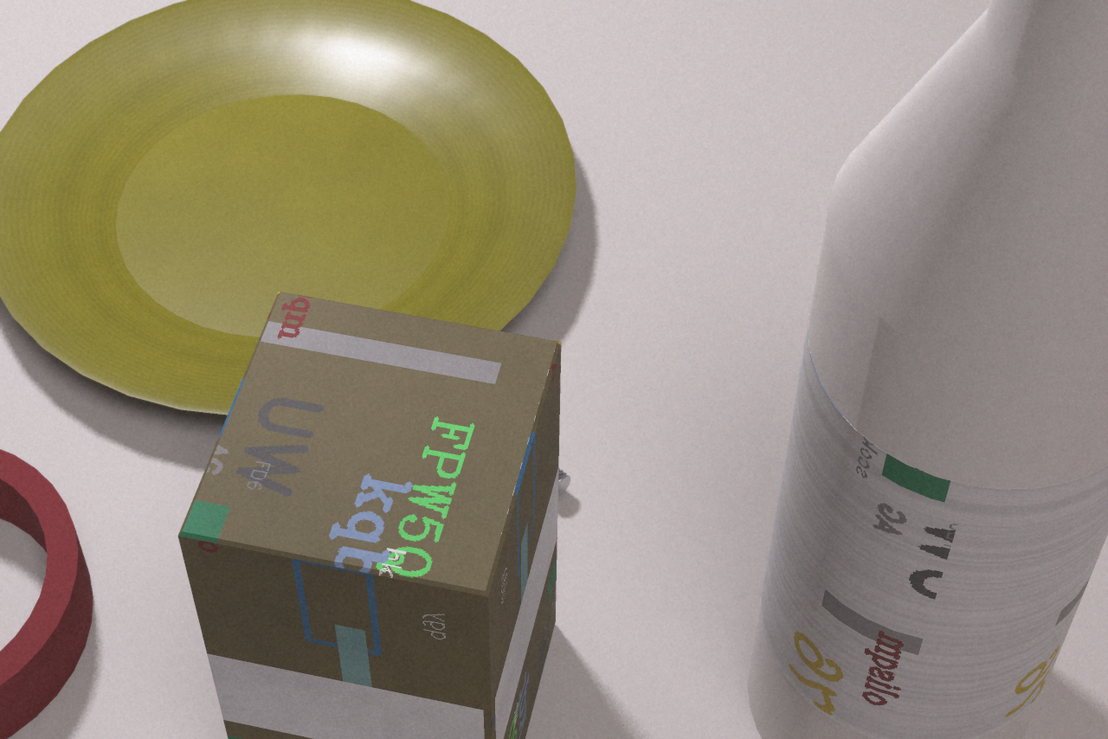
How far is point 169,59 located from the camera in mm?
677

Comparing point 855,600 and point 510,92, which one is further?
point 510,92

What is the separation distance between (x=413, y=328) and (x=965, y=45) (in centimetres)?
15.2

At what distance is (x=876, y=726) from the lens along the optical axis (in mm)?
481

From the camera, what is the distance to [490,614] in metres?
0.420

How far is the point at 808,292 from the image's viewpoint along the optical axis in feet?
2.068

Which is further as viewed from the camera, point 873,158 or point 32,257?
point 32,257

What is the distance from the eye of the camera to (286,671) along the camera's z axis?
45.8cm

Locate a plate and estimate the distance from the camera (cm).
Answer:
[273,184], 65.2 cm

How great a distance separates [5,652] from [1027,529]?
267 millimetres

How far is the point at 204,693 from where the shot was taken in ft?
1.764

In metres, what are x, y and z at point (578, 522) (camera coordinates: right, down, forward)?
(0.007, 0.044, 0.574)

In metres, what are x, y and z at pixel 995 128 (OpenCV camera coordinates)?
(0.079, -0.043, 0.354)

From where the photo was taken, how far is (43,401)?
23.61 inches

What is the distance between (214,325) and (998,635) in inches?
10.85

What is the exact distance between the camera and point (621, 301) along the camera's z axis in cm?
62.7

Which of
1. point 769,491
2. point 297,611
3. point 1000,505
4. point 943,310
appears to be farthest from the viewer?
point 769,491

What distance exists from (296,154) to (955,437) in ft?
1.078
